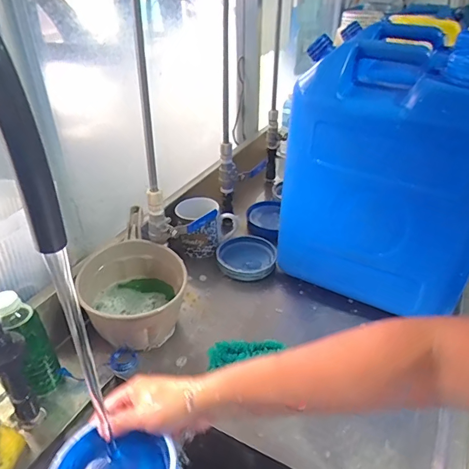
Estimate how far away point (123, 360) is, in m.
0.623
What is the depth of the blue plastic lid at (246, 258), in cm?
83.7
